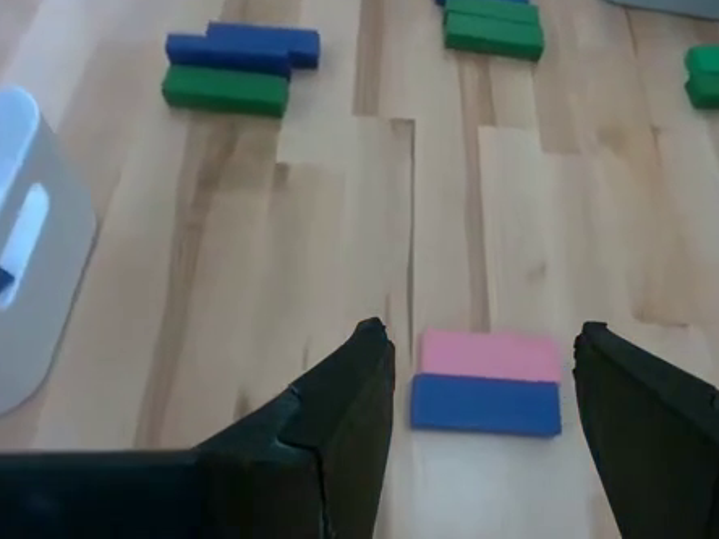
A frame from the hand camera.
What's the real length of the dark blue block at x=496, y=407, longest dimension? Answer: Estimated 7.5 cm.
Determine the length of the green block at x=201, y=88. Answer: My estimate is 7.8 cm.
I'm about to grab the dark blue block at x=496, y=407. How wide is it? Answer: About 2.5 cm across.
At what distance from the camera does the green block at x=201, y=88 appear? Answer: Roughly 33.0 cm from the viewpoint.
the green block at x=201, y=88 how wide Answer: Probably around 2.7 cm.
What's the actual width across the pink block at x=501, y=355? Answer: About 2.3 cm.
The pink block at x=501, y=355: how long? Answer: Best guess, 7.2 cm.
